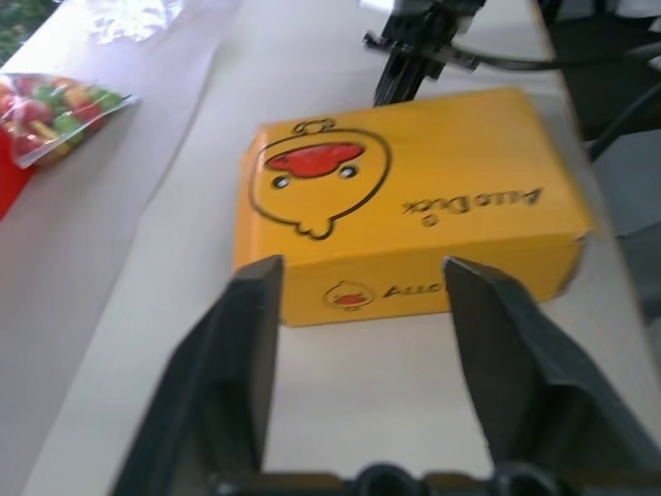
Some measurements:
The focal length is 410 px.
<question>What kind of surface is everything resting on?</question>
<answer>A white tabletop</answer>
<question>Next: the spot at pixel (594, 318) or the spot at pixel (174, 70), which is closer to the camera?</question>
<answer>spot at pixel (594, 318)</answer>
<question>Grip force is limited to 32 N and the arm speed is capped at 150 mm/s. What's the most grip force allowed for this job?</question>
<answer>The grip force is limited to 32 N.</answer>
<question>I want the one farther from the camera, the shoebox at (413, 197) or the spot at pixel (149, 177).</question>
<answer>spot at pixel (149, 177)</answer>
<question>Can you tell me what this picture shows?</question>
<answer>A yellow-orange Allo Duck box with a cartoon duck face lies on a white table in front of a dark two-fingered gripper, with a clear bag of colorful items off to the left and a black device with cables behind.</answer>
